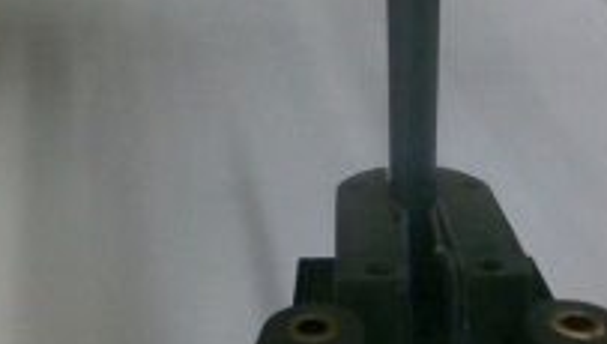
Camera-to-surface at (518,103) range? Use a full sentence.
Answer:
From the lens, the surface at (518,103) is about 25.2 cm away.
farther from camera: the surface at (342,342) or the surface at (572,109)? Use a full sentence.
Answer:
Comparing how far the surface at (342,342) and the surface at (572,109) are from the camera, the farther is the surface at (572,109).
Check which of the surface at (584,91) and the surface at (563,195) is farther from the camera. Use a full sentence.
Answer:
In this photo, of the surface at (584,91) and the surface at (563,195), the more distant one is the surface at (584,91).
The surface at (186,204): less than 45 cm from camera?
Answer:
yes
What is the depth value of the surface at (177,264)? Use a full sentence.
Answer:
In this image, the depth of the surface at (177,264) is roughly 22.0 cm.
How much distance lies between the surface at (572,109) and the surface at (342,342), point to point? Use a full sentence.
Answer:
distance from the surface at (572,109) to the surface at (342,342) is roughly 21.0 cm
